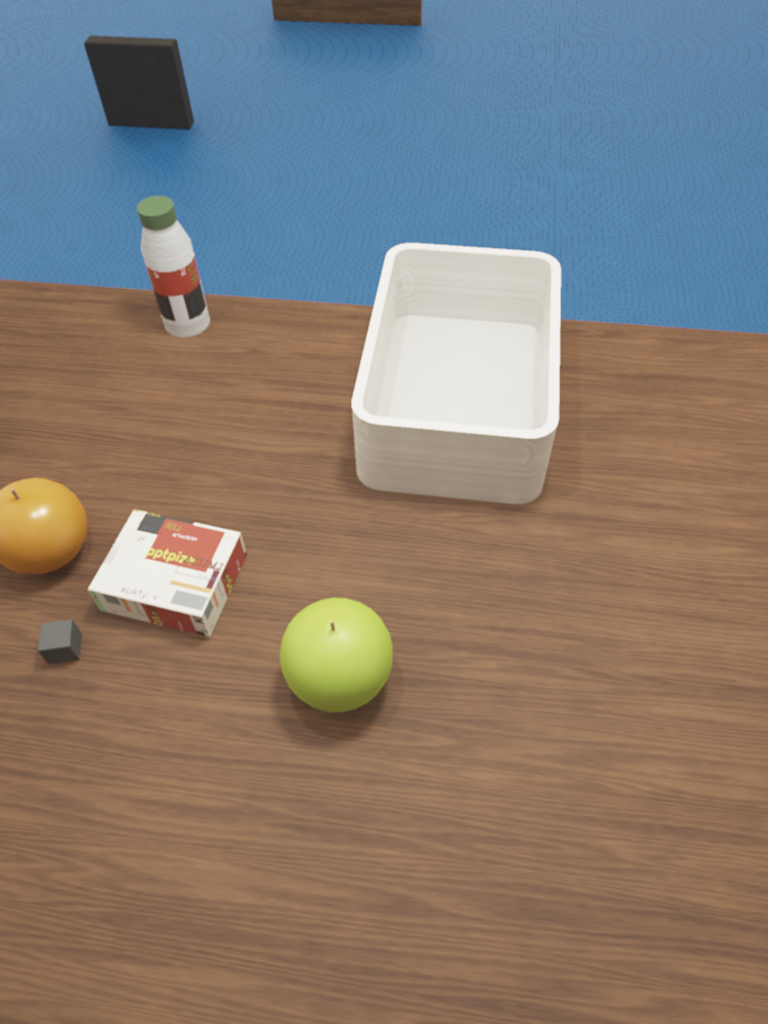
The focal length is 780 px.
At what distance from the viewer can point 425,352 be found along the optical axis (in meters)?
0.707

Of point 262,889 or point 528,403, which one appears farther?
point 528,403

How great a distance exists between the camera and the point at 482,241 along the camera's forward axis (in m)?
2.350

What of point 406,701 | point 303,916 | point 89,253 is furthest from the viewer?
point 89,253

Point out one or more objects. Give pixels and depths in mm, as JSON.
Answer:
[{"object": "bin", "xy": [460, 370], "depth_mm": 692}, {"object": "cube", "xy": [60, 641], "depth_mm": 517}]

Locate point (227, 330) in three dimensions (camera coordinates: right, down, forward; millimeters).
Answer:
(-148, -171, 735)

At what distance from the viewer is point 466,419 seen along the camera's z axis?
25.83 inches

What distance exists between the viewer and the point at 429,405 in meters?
0.667

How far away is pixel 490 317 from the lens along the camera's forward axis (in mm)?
728

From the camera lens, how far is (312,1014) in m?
0.407

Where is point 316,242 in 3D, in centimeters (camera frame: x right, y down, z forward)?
(-20.5, -81.7, 236.2)

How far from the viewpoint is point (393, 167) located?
2.609 m

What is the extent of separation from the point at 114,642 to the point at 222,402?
23.6cm

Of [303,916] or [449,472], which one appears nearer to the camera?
[303,916]

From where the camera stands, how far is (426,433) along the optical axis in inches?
21.88

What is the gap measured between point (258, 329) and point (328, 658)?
0.387 m

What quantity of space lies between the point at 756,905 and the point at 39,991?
15.49 inches

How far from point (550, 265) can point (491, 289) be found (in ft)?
0.198
